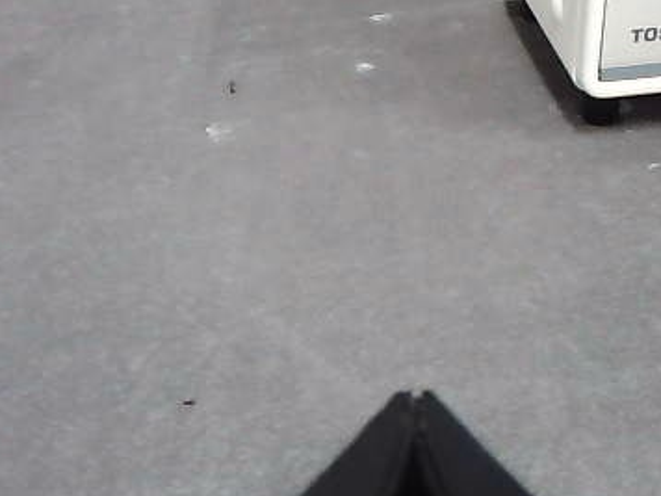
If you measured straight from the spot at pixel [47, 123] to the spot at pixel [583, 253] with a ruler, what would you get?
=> around 29.3 centimetres
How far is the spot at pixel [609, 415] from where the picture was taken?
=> around 25.9 centimetres
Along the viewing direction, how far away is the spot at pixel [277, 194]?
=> around 38.7 centimetres
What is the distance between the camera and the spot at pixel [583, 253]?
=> around 32.7 centimetres
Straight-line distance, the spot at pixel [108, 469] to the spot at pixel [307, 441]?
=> around 6.1 centimetres
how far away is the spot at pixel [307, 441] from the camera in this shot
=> around 26.5 centimetres
